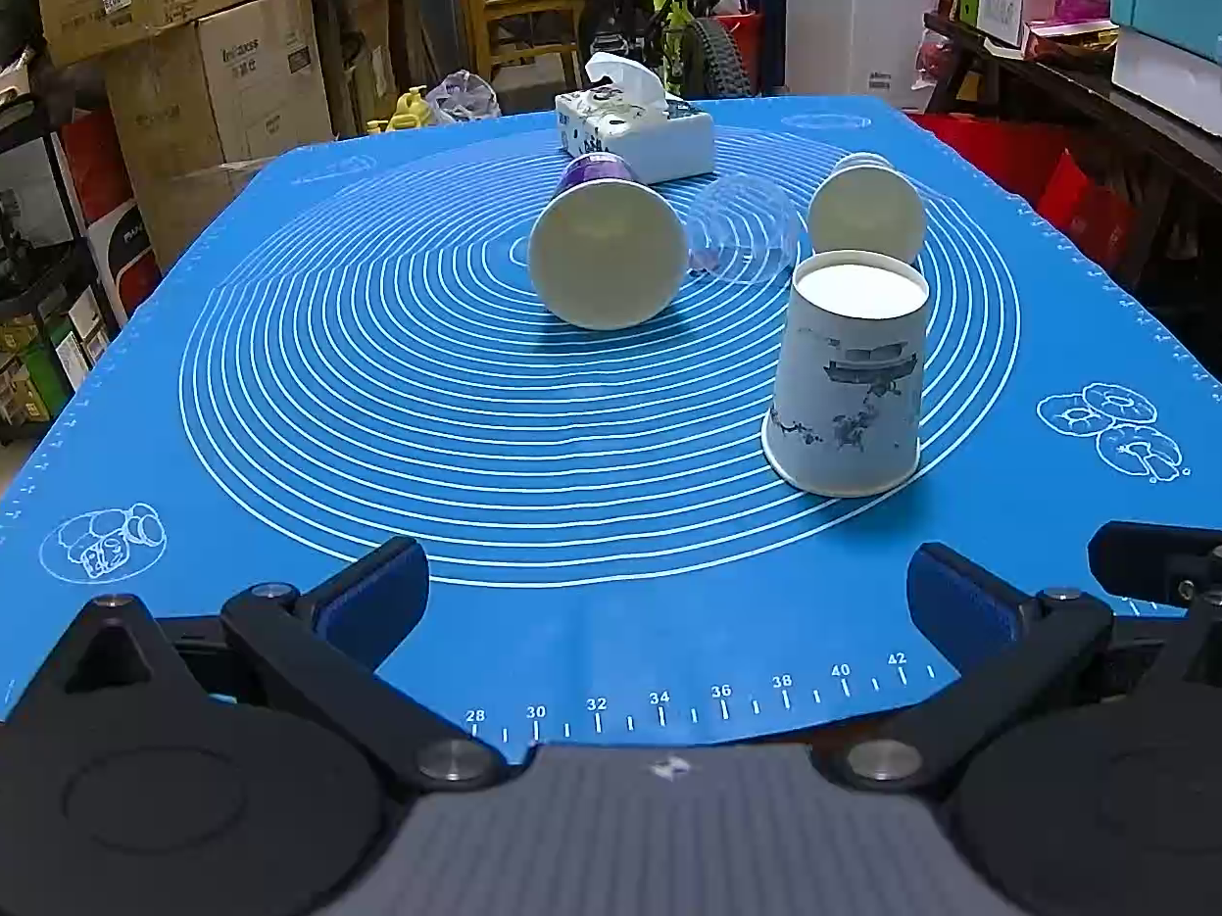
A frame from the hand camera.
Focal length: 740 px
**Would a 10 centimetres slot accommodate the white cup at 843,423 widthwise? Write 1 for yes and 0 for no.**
1

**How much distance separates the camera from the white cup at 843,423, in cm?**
The white cup at 843,423 sits about 26.3 centimetres away.

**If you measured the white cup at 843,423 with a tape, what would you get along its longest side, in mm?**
I'd say 96 millimetres.

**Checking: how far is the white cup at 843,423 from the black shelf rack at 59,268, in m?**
Somewhere around 1.253 metres.

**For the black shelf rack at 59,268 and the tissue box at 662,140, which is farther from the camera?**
The black shelf rack, by depth.

